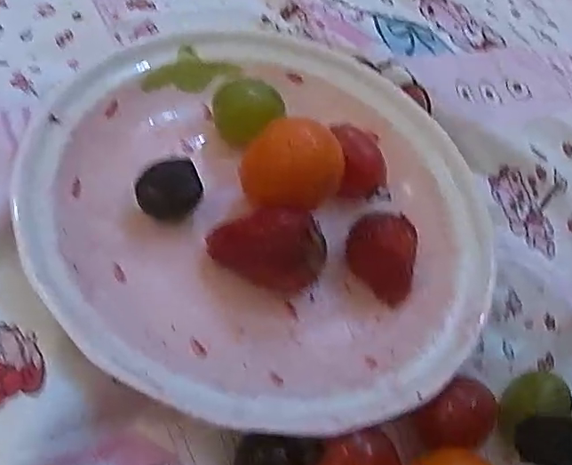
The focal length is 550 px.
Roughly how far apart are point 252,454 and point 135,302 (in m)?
0.07

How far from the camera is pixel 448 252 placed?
0.771 feet

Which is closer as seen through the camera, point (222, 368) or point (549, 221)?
point (222, 368)

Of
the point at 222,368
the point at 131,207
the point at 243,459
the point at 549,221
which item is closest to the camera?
the point at 243,459

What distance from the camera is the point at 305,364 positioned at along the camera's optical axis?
0.20m

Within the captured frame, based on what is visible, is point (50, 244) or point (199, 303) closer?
point (50, 244)

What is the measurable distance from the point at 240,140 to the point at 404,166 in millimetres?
80

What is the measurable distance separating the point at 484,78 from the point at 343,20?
92mm

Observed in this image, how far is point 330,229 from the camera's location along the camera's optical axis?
0.787 ft

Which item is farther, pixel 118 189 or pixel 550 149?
pixel 550 149

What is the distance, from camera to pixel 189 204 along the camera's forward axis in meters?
0.21

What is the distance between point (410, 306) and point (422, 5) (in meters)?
0.22

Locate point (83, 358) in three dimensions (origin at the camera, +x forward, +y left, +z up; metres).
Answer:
(0.164, 0.065, -0.039)

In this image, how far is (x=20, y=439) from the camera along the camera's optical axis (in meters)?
0.14

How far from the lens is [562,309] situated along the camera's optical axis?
231mm

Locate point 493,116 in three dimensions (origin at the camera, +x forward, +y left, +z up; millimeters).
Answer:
(291, -117, 69)

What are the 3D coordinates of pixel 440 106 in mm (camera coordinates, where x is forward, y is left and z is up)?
(277, -81, 69)

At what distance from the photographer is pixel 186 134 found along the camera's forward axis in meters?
0.25

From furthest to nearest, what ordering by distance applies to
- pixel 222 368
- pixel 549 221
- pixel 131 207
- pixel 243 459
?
pixel 549 221, pixel 131 207, pixel 222 368, pixel 243 459

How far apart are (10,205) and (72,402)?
0.07 meters

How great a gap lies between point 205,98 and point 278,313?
0.11 m

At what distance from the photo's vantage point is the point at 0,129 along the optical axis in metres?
0.20

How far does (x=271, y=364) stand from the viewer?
19.3 centimetres
